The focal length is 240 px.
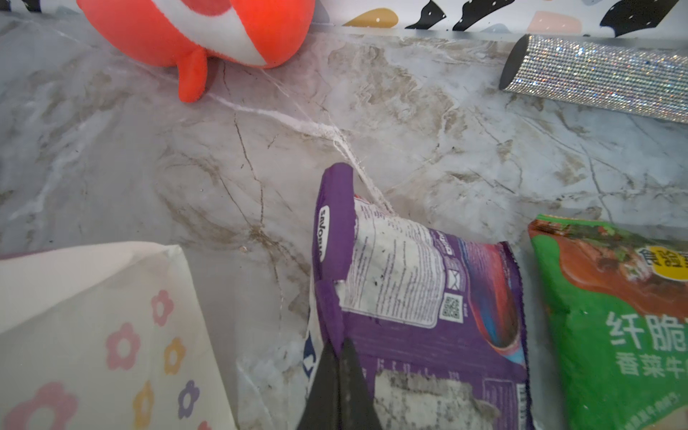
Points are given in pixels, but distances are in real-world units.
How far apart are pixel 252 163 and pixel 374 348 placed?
16.0 centimetres

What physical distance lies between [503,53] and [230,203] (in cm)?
28.4

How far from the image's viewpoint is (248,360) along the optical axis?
0.502ft

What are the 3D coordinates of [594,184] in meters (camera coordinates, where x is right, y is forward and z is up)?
(0.200, 0.188, 0.022)

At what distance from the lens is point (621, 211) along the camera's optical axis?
181 millimetres

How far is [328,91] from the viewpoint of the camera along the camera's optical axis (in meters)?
0.221

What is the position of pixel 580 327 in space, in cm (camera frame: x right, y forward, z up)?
(13.8, 13.6, -6.1)

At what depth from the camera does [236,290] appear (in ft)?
0.547

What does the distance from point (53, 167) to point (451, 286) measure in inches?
12.27

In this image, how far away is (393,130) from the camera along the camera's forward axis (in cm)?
20.7

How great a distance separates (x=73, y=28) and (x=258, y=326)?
0.355 m

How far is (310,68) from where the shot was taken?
0.757ft

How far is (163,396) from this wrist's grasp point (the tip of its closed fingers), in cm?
7.3

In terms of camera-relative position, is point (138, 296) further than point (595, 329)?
No

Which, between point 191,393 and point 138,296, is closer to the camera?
point 138,296

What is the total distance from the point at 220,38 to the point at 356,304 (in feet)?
0.665

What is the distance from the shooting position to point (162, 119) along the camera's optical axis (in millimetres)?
214

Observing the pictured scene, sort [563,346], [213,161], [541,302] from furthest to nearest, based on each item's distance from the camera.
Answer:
[213,161], [541,302], [563,346]

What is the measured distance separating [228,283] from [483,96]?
10.12 inches

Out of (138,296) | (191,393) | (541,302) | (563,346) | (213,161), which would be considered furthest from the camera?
(213,161)

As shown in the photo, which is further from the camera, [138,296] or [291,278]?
[291,278]

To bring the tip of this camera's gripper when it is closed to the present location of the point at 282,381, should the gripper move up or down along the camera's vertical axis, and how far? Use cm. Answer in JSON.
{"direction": "down", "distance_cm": 4.7}

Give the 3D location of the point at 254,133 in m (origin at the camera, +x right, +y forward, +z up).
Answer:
(-0.073, 0.208, 0.065)

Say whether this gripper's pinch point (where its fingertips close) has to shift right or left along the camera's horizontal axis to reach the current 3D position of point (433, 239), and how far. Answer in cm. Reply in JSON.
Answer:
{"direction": "right", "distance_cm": 5.1}

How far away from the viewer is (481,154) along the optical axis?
19.8 cm

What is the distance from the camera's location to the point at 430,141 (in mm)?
203

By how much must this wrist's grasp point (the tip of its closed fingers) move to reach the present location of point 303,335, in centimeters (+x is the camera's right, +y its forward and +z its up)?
(-2.2, 6.3, -2.4)
